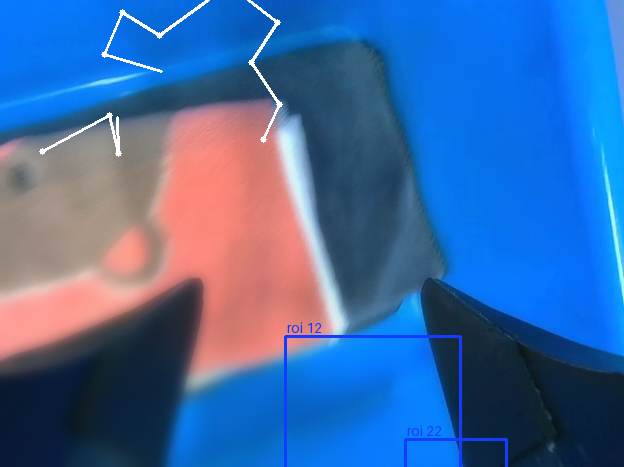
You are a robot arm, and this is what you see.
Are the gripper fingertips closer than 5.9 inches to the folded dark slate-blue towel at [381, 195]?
Yes.
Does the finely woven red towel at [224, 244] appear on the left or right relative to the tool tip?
Left.
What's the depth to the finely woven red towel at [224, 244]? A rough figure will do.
7 inches.
